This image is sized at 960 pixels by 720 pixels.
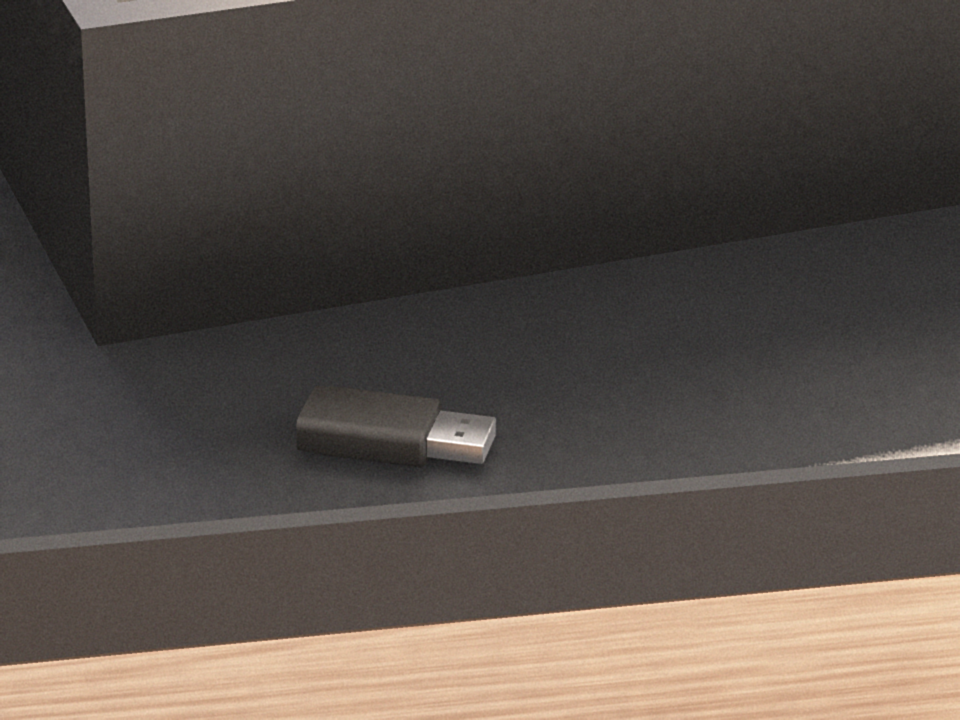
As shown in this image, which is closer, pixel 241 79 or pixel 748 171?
pixel 241 79

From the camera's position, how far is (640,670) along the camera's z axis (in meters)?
1.965

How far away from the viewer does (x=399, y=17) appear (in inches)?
29.58

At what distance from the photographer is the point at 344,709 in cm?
192.9

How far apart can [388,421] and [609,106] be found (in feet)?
0.337

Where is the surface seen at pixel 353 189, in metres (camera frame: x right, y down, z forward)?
(-0.028, -0.037, 0.767)

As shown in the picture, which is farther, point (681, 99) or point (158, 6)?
point (681, 99)

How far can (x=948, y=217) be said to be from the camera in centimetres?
82.1

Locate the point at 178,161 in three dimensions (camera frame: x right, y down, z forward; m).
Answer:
(-0.064, -0.042, 0.749)

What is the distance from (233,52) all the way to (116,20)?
2.6 cm

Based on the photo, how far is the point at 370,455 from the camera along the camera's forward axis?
72.0 centimetres

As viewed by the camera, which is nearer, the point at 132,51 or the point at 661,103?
the point at 132,51

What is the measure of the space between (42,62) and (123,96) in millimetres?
40

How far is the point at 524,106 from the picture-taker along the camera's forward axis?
0.772m

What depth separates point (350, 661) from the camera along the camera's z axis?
1970mm

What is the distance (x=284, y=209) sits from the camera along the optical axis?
764 mm

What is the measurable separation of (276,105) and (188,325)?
5.4 cm
